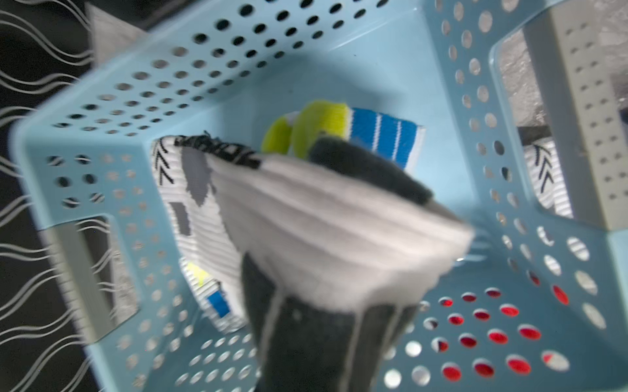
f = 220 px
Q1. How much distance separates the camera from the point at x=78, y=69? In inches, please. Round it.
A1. approximately 10 inches

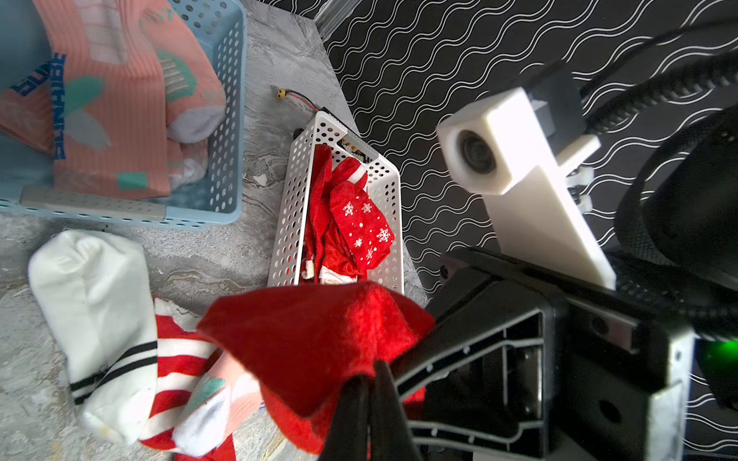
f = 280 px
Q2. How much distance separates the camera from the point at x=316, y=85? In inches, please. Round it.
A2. approximately 22 inches

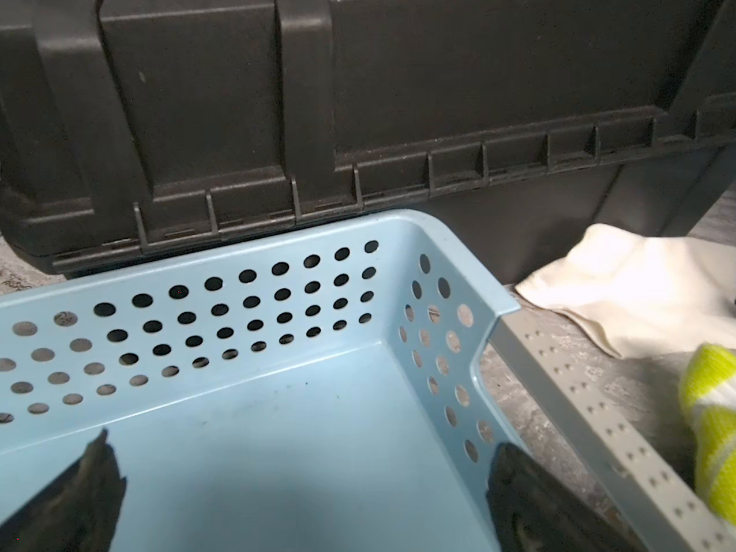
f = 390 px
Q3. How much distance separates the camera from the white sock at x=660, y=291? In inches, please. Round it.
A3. approximately 11 inches

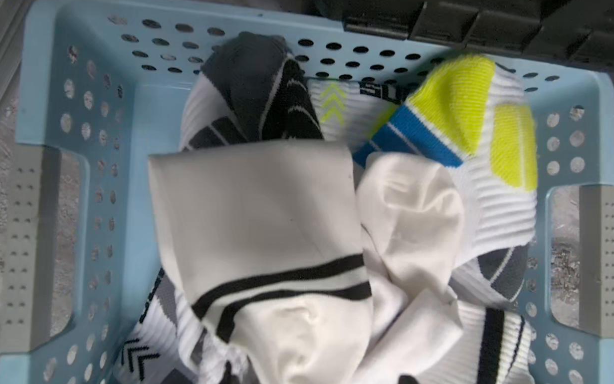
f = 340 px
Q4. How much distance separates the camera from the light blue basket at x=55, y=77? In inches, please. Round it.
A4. approximately 6 inches

